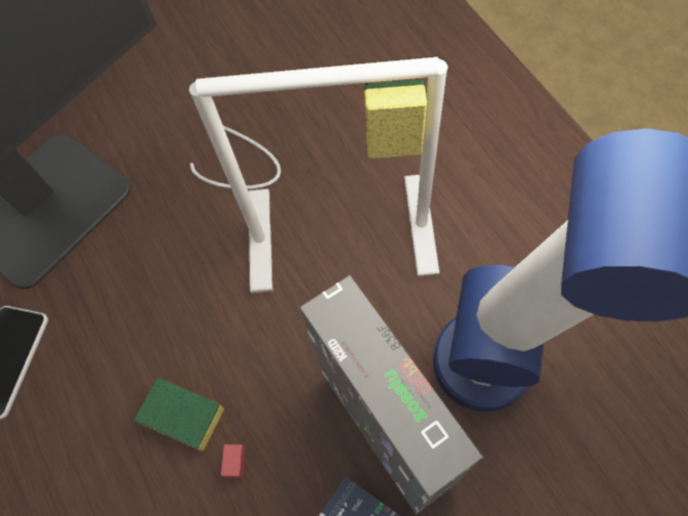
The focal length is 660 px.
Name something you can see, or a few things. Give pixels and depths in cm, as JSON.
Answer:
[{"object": "sponge", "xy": [179, 414], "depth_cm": 83.6}, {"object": "block", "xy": [232, 461], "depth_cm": 81.6}, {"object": "phone", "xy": [2, 362], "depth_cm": 90.1}]

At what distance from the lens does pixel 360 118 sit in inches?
40.89

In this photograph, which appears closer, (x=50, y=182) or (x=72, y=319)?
(x=72, y=319)

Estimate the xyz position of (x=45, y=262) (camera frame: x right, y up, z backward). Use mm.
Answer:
(-423, -7, -956)

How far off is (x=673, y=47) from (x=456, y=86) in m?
1.32

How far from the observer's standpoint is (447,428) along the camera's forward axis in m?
0.57

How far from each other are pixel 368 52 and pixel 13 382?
721mm

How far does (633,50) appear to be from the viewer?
2009mm

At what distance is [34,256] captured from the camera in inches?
37.85

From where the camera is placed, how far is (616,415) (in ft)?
2.72

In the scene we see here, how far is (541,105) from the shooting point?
102.9 cm

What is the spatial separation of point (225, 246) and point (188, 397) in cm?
22.8

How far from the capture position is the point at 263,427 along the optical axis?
852 mm

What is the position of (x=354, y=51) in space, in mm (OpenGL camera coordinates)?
(18, 342, -1093)

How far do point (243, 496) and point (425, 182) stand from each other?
1.475 feet

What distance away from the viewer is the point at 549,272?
532 millimetres
